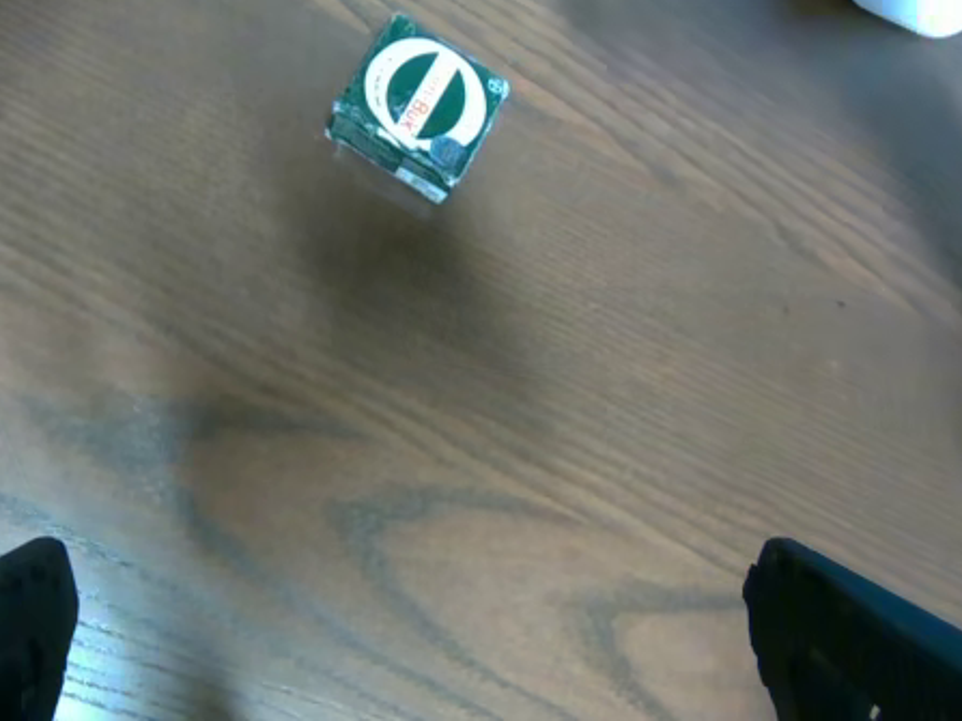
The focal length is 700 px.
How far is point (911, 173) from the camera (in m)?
0.416
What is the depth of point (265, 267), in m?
0.290
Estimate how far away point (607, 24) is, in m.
0.375
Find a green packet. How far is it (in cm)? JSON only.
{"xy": [416, 106], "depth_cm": 30.1}
